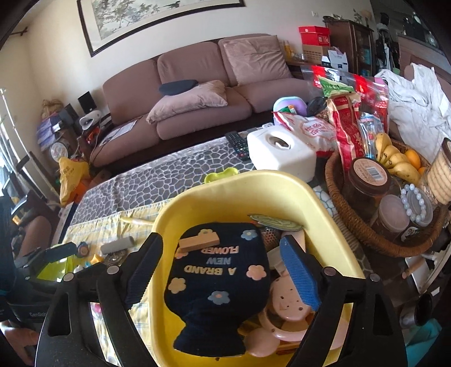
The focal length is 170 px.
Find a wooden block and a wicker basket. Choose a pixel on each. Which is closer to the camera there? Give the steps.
Wooden block: pixel (198, 243), depth ≈ 21.1 cm
Wicker basket: pixel (338, 198), depth ≈ 26.5 cm
Depths: 21.1 < 26.5
Closer to the camera: wooden block
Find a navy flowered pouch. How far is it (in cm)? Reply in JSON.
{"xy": [219, 282], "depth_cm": 16.3}
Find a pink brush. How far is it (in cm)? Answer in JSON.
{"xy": [285, 308], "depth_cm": 13.4}
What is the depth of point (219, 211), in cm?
26.9
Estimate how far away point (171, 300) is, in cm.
14.8
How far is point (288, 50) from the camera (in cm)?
133.9
